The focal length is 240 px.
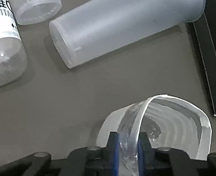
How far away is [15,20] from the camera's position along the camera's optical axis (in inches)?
10.20

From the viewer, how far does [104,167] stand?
96mm

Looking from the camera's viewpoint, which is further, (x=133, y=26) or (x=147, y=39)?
(x=147, y=39)

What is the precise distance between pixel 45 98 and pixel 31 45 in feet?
0.208

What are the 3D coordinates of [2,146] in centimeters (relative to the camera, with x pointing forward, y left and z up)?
(21.9, 10.5, -5.8)

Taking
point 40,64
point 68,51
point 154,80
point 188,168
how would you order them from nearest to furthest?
1. point 188,168
2. point 68,51
3. point 40,64
4. point 154,80

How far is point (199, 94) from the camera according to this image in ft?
1.024

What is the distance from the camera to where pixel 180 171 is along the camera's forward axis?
0.081 m

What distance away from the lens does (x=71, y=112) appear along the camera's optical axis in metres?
0.253

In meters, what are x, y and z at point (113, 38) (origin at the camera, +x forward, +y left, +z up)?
(0.259, -0.005, 0.053)

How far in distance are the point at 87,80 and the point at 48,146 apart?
85mm

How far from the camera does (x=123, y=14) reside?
25.2 cm

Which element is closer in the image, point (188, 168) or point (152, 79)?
point (188, 168)

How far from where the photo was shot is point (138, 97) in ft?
0.929

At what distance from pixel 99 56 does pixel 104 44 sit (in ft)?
0.053

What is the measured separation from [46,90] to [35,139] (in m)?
0.053

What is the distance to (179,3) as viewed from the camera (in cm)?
26.5
